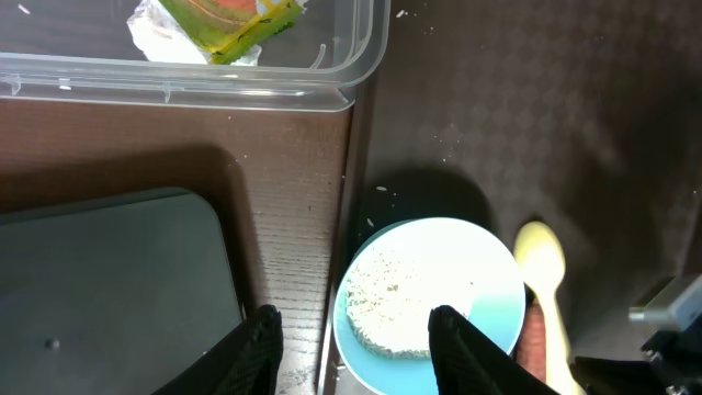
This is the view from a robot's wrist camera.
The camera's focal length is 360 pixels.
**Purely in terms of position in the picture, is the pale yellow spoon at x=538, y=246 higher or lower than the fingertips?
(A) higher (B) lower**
A

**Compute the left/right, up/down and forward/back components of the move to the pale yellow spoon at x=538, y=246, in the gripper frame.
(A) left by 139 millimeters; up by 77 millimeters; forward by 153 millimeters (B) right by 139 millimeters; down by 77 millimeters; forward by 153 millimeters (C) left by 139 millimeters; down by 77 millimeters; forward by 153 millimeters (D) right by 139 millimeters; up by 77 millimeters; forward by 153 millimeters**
B

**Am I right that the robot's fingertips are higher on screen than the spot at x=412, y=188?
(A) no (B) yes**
A

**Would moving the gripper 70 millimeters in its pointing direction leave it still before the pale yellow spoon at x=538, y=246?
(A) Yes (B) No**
A

